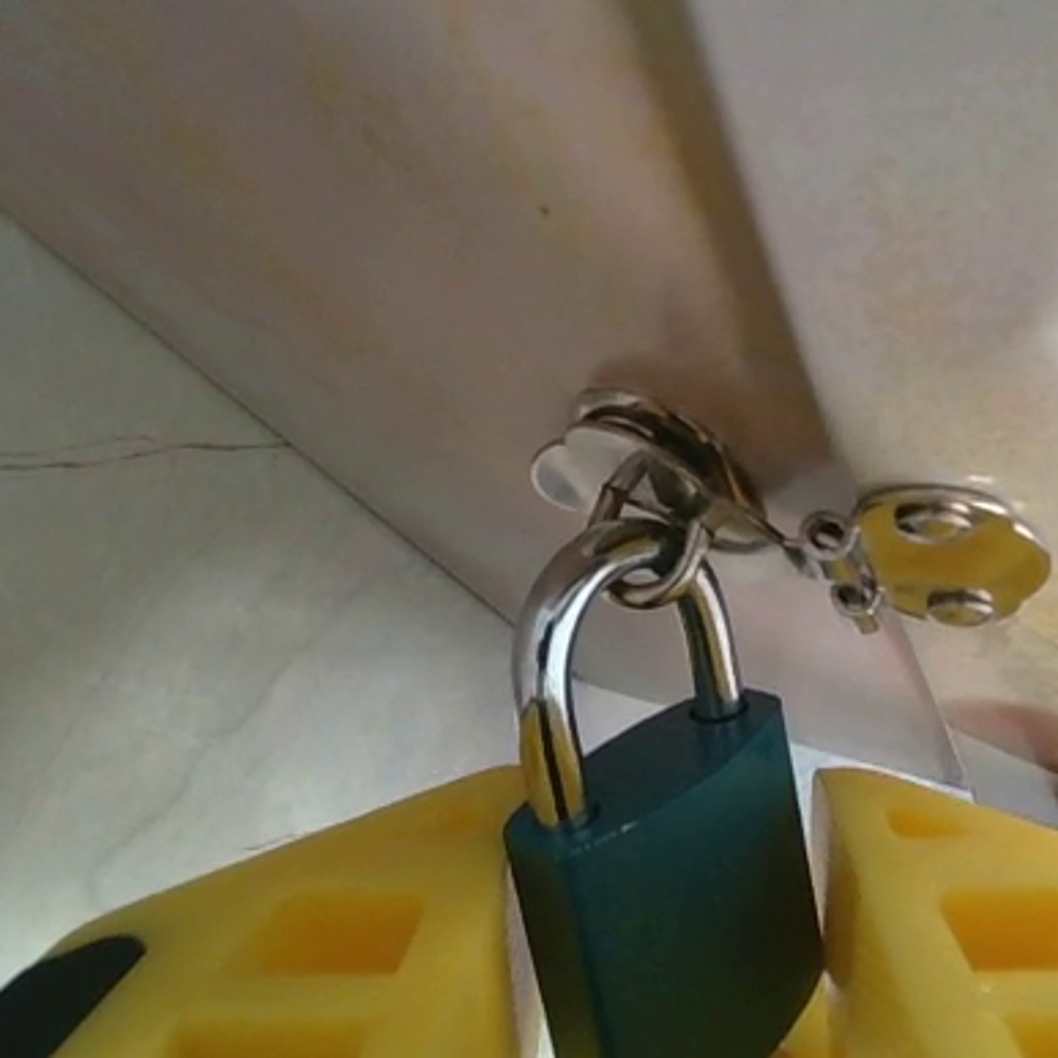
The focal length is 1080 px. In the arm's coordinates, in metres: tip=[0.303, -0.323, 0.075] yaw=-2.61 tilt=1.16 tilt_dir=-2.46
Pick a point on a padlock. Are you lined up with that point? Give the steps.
Padlock: pixel (665, 837)
Going straight down, the gripper lands at: (194, 683)
Error right in the picture ≈ -0.015 m, ignoring height (the point only appears right of the landing spot because of the viewpoint)
Error up in the picture ≈ 0.011 m, ignoring height (the point only appears below the landing spot because of the viewpoint)
Picture right, in the arm's axes = (cos(yaw), sin(yaw)) = (cos(-2.61), sin(-2.61)) = (-0.862, -0.507)
Picture up, in the arm's axes = (-sin(yaw), cos(yaw)) = (0.507, -0.862)
Move = error right * picture right + error up * picture up = -0.015 * (-0.862, -0.507) + 0.011 * (0.507, -0.862) = (0.019, -0.002) m
Goal = tip + move = (0.303, -0.323) + (0.019, -0.002) = (0.322, -0.325) m
Distance to move = sqrt(0.019^2 + (-0.002)^2) = 0.019 m
Lined up (within 0.02 m)? 0.019 < 0.02, so yes
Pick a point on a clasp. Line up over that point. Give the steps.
Clasp: pixel (646, 463)
Going straight down, the gripper lands at: (194, 683)
Error right in the picture ≈ 0.000 m
Error up in the picture ≈ 0.034 m
Picture right, in the arm's axes = (cos(yaw), sin(yaw)) = (cos(-2.61), sin(-2.61)) = (-0.862, -0.507)
Picture up, in the arm's axes = (-sin(yaw), cos(yaw)) = (0.507, -0.862)
Move = error right * picture right + error up * picture up = 0.000 * (-0.862, -0.507) + 0.034 * (0.507, -0.862) = (0.017, -0.029) m
Goal = tip + move = (0.303, -0.323) + (0.017, -0.029) = (0.320, -0.352) m
Distance to move = sqrt(0.017^2 + (-0.029)^2) = 0.034 m
Lined up to begin with (within 0.02 m)? 0.034 >= 0.02, so no
